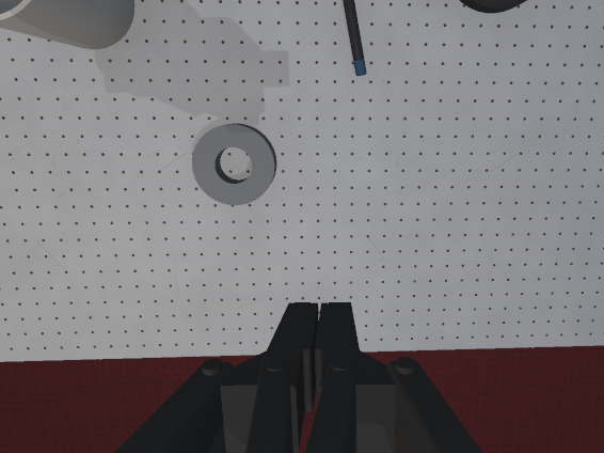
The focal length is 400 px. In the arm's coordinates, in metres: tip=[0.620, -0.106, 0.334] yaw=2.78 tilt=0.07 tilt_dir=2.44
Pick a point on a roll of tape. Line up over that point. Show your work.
Roll of tape: at (213, 170)
Going straight down, the gripper lands at: (320, 186)
Offset right in the picture ≈ -0.093 m
Offset up in the picture ≈ 0.020 m
Picture right, in the arm's axes = (cos(yaw), sin(yaw)) = (cos(2.78), sin(2.78)) = (-0.935, 0.354)
Picture up, in the arm's axes = (-sin(yaw), cos(yaw)) = (-0.354, -0.935)
Move = offset right · picture right + offset up · picture up = -0.093 · (-0.935, 0.354) + 0.020 · (-0.354, -0.935) = (0.080, -0.052) m
Goal = tip + move = (0.620, -0.106) + (0.080, -0.052) = (0.700, -0.158) m
Distance to move = √(0.080² + (-0.052)²) = 0.095 m
Lined up before moving (within 0.02 m)? 0.095 ≥ 0.02, so no
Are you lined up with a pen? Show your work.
Pen: at (349, 6)
Going straight down, the gripper lands at: (320, 186)
Offset right in the picture ≈ 0.028 m
Offset up in the picture ≈ 0.154 m
Picture right, in the arm's axes = (cos(yaw), sin(yaw)) = (cos(2.78), sin(2.78)) = (-0.935, 0.354)
Picture up, in the arm's axes = (-sin(yaw), cos(yaw)) = (-0.354, -0.935)
Move = offset right · picture right + offset up · picture up = 0.028 · (-0.935, 0.354) + 0.154 · (-0.354, -0.935) = (-0.081, -0.134) m
Goal = tip + move = (0.620, -0.106) + (-0.081, -0.134) = (0.539, -0.240) m
Distance to move = √((-0.081)² + (-0.134)²) = 0.157 m
Lined up (within 0.02 m)? 0.157 ≥ 0.02, so no
